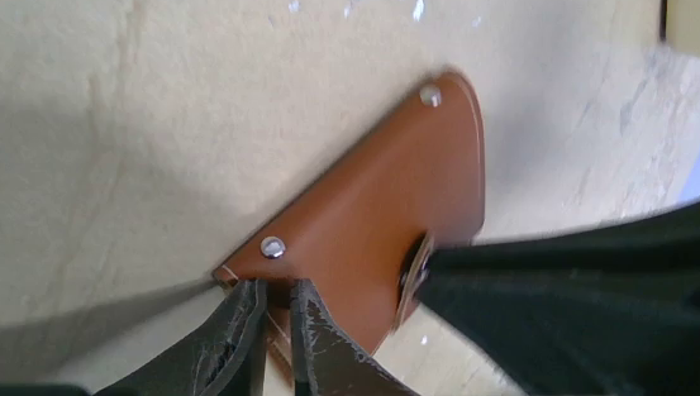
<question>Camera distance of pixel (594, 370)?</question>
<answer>Depth: 0.169 m.</answer>
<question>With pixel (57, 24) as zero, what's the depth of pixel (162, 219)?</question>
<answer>0.033 m.</answer>
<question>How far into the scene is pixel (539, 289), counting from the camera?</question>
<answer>Somewhere near 0.166 m.</answer>
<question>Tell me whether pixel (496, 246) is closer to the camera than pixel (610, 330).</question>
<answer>nope</answer>
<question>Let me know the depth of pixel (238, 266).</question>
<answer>It's 0.149 m away.</answer>
